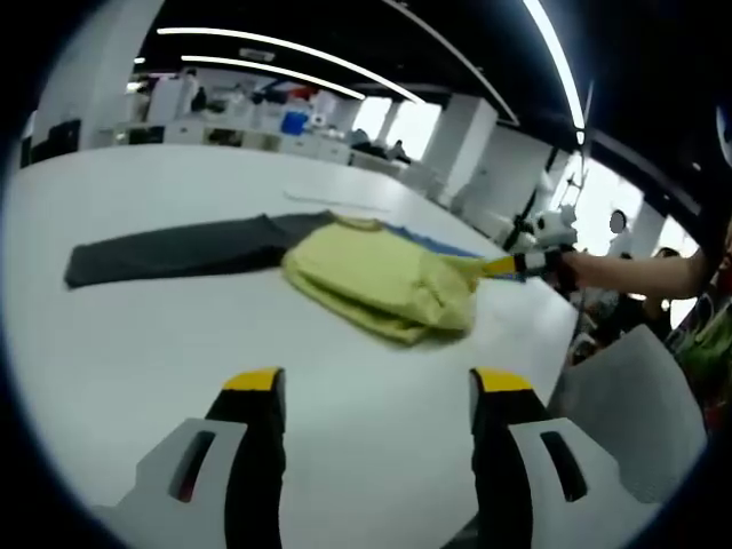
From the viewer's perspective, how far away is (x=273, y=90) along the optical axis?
4567 millimetres

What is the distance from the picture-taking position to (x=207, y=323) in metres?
0.172

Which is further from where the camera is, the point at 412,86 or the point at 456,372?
the point at 412,86

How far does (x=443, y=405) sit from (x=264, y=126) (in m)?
2.539

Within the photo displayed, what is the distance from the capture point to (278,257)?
28.6cm

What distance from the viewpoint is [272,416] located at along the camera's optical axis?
0.227 feet

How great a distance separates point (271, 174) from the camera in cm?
61.8

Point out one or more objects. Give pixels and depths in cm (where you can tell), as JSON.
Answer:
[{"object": "white desk", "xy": [137, 343]}, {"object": "grey sleeve", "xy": [172, 249], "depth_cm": 21.9}]

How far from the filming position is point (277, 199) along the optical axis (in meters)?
0.466

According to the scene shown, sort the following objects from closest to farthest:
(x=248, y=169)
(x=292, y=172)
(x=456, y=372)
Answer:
1. (x=456, y=372)
2. (x=248, y=169)
3. (x=292, y=172)

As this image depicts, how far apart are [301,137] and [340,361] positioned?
2441mm

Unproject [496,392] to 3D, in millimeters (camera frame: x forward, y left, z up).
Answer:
(79, -49, -49)

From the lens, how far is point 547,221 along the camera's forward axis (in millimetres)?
334

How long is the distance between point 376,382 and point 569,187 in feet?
7.017

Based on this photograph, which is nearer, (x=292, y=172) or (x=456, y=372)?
(x=456, y=372)

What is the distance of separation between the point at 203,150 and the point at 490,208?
15.734 ft

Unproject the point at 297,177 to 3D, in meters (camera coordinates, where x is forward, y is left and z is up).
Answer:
(0.657, 0.229, 0.274)

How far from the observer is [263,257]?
278 millimetres
